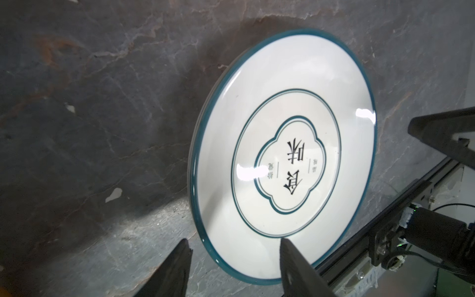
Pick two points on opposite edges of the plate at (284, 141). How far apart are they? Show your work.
Real size: about 18.7 cm
Edges: (251, 282), (312, 29)
Size in the image = sqrt((312 - 251)^2 + (282 - 29)^2) = 260 px
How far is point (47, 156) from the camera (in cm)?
9.4
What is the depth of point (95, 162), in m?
0.103
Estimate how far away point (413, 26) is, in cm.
22.6
